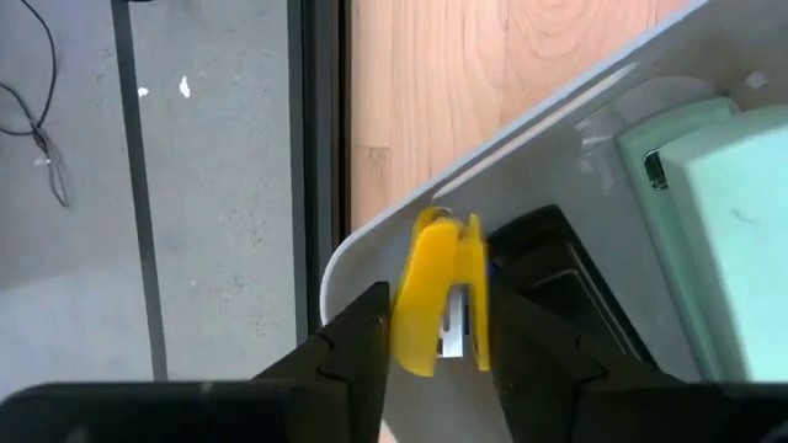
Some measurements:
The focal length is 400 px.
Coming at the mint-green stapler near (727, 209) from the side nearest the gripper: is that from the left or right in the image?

left

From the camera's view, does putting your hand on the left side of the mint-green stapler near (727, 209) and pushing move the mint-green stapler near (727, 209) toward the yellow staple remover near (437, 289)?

no

